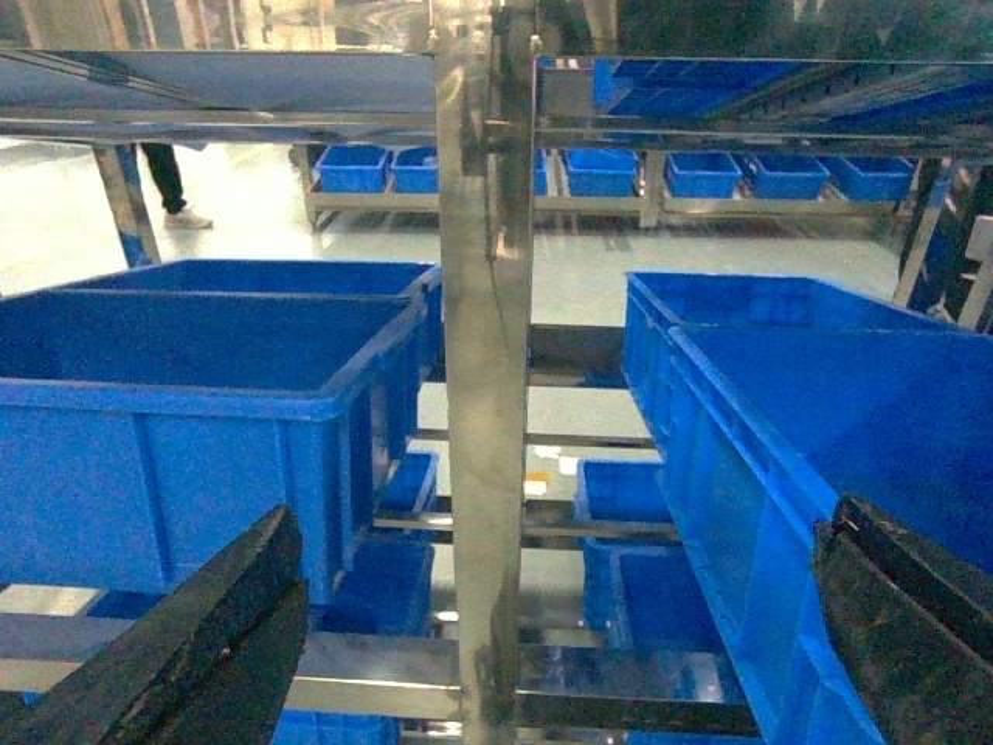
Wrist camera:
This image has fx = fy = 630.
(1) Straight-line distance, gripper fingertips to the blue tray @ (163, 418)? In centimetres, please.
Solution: That's about 40.3 cm.
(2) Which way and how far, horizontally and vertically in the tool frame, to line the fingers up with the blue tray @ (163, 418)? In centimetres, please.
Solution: The gripper should go 24.2 cm left and 16.3 cm down.
